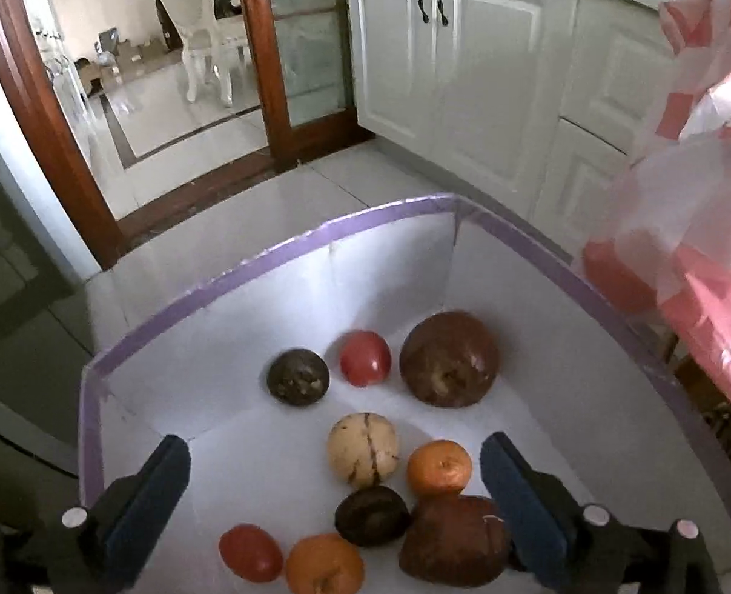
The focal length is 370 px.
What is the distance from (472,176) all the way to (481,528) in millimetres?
1063

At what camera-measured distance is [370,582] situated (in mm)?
180

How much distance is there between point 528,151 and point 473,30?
345 mm

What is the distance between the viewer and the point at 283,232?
1.15 m

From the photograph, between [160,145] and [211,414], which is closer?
[211,414]

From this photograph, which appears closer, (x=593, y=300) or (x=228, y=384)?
(x=593, y=300)

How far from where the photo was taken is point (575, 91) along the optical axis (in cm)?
63.4

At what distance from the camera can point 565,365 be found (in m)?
0.22

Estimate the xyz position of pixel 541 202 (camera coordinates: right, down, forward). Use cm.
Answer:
(47.2, -26.1, 89.9)

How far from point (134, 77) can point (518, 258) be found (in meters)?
3.73

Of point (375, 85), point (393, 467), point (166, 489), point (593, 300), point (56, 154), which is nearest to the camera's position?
point (166, 489)

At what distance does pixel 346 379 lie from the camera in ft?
0.87

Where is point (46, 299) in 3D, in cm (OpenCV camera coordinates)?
(-120.9, -3.0, 104.1)

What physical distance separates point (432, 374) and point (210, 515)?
17.6 centimetres

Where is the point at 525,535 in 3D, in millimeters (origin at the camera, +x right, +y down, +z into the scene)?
(41, 56, 71)

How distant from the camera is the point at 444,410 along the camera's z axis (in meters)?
0.25

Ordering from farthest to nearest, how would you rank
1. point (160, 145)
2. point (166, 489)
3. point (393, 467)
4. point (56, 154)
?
point (160, 145) > point (56, 154) > point (393, 467) > point (166, 489)

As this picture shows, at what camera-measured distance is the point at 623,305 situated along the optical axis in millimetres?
180

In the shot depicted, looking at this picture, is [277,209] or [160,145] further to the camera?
[160,145]

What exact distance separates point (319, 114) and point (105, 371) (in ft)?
4.98

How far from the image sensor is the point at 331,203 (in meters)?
1.23

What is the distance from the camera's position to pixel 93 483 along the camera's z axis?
11.3 centimetres

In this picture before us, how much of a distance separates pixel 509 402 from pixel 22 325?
1584 millimetres
